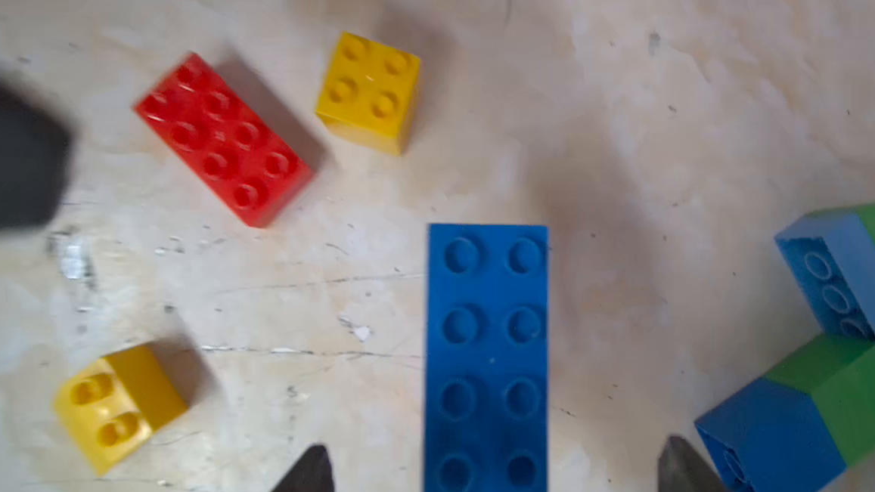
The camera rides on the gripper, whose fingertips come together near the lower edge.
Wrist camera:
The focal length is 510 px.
the long blue lego brick @ (486,358) forward offset from fingertips along the gripper's pointing direction ... 3.3 centimetres
the square yellow brick @ (370,89) forward offset from fingertips along the gripper's pointing direction ... 12.4 centimetres
the oblong red brick @ (223,138) forward offset from fingertips along the gripper's pointing direction ... 12.5 centimetres
the oblong red brick @ (223,138) alignment move from the tool axis ... left by 10.5 centimetres, up by 1.6 centimetres
the square yellow brick @ (370,89) left/right of gripper ... left
